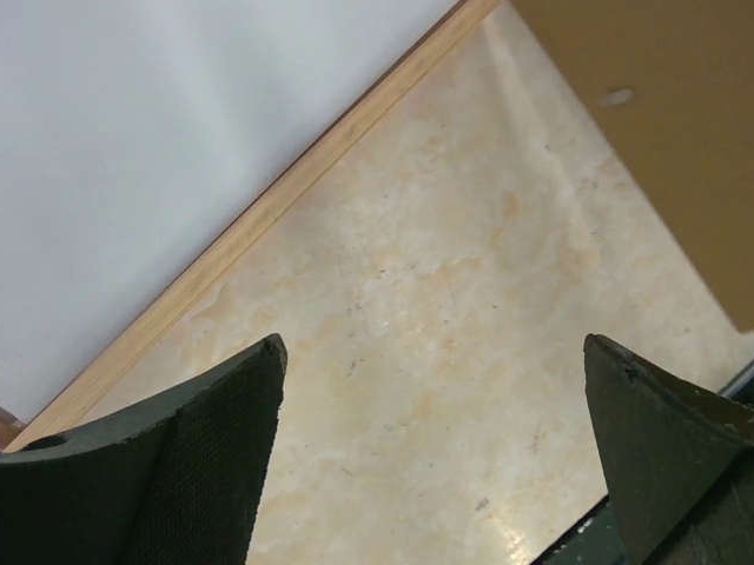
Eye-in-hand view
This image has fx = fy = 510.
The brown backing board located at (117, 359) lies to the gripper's left.
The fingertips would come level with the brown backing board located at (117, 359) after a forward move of 5.7 centimeters.
